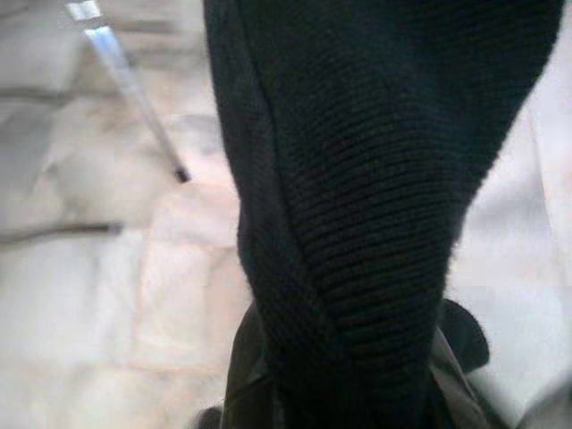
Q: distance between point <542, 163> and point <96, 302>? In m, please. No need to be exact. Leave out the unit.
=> 1.01
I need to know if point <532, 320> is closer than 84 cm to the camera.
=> Yep.
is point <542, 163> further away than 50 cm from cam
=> Yep.
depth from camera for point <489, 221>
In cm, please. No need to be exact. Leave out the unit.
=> 76
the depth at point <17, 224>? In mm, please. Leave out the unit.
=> 804
